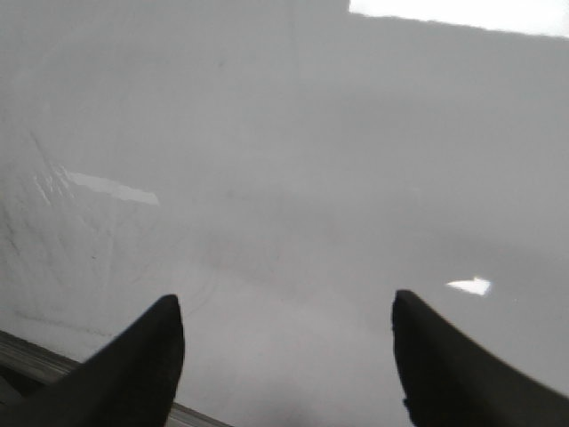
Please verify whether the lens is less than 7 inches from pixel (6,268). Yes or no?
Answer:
No.
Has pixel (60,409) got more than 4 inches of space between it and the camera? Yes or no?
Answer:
No.
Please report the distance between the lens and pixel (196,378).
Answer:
10.7 inches.
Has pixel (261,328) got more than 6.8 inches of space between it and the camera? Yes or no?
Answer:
Yes.
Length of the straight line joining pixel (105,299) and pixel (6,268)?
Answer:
3.1 inches.
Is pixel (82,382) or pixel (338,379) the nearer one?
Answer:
Pixel (82,382).
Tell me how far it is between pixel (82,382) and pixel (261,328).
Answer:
7.6 inches.
